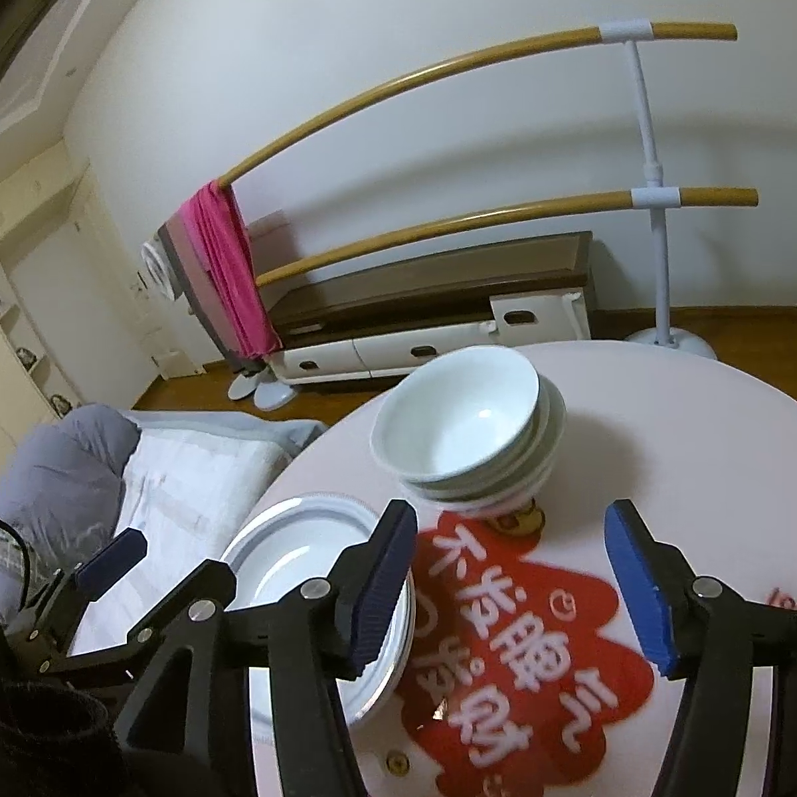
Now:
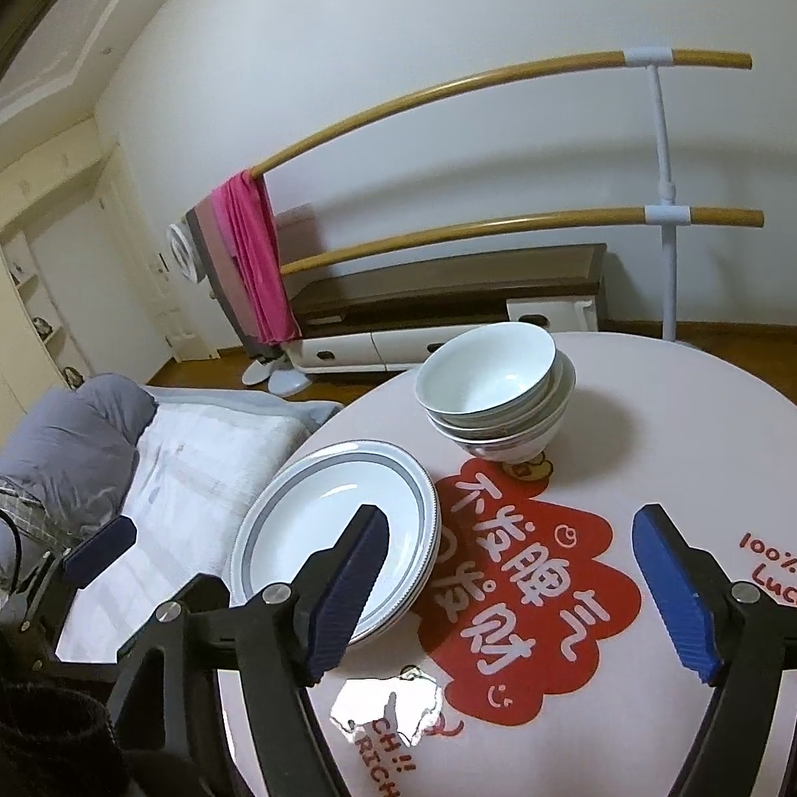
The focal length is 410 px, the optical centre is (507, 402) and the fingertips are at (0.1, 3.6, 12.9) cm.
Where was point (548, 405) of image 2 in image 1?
[535, 453]
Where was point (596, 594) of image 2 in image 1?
[600, 674]
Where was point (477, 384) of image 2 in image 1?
[450, 423]
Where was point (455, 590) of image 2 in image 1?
[439, 670]
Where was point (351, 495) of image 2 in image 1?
[308, 559]
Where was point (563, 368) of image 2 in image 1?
[550, 404]
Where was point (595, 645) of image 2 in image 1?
[601, 732]
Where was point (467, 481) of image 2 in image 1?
[446, 536]
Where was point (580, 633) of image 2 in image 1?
[584, 720]
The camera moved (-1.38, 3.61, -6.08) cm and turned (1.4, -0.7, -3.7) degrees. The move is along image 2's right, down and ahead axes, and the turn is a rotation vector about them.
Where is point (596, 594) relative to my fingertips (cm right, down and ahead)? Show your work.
Same point in image 1: (600, 674)
Lens distortion: too large to triangulate
Depth by eye: about 25.1 cm
Right of the camera: about 6.0 cm
Down from the camera: about 12.9 cm
From the fingertips = (right, down, depth) - fingertips = (6.0, 12.9, 25.1) - (0.1, 3.6, 12.9) = (5.9, 9.3, 12.2) cm
Would closing now pinch that exact spot? no
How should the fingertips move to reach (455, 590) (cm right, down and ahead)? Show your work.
Same point in image 1: (439, 670)
Lens distortion: too large to triangulate
Depth by eye: about 27.5 cm
Right of the camera: about -3.8 cm
Down from the camera: about 13.7 cm
From the fingertips = (right, down, depth) - fingertips = (-3.8, 13.7, 27.5) - (0.1, 3.6, 12.9) = (-3.9, 10.1, 14.6) cm
Would closing now pinch that exact spot? no
